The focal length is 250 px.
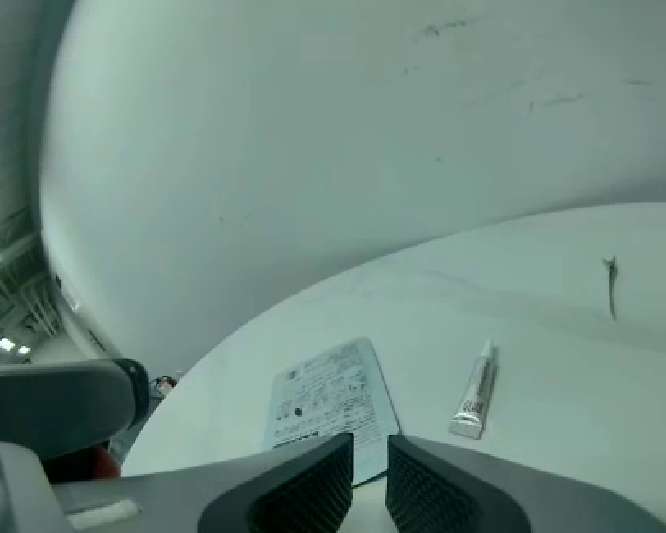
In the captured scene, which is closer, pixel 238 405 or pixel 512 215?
pixel 238 405

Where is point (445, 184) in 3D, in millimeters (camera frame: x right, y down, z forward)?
(173, -136, 369)

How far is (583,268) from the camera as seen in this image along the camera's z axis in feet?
0.538

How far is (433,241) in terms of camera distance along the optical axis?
40.7 cm

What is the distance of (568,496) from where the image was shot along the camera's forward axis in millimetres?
30

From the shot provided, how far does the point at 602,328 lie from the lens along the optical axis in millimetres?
105

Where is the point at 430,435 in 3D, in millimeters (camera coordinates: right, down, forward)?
(55, 97, 115)

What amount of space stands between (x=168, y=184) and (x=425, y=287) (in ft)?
2.364

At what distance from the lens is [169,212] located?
0.694 meters

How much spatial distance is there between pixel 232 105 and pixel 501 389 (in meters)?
0.612

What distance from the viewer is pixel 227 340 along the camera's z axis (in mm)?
476

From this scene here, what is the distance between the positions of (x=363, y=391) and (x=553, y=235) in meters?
0.295

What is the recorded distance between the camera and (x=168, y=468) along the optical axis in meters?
0.201

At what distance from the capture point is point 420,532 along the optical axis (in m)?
0.056

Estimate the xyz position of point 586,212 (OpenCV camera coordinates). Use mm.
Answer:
(347, -97, 246)

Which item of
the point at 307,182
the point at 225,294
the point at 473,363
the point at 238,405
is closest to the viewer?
the point at 473,363

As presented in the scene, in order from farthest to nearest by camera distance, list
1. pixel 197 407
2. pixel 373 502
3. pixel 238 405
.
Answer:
pixel 197 407
pixel 238 405
pixel 373 502

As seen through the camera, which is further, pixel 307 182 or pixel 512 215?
pixel 307 182

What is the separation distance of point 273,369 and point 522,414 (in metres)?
0.260

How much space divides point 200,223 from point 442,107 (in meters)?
0.613

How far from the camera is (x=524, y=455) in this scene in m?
0.075

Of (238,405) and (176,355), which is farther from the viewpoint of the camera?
(176,355)

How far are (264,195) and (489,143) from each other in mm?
425
